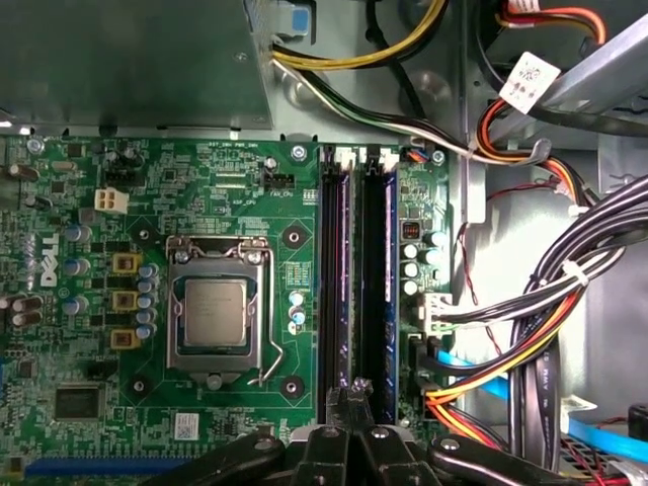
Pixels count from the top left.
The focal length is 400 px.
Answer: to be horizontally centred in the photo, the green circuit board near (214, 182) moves right.
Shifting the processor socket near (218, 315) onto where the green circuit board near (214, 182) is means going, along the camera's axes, 0.004 m to the left, 0.066 m up and 0.009 m forward.
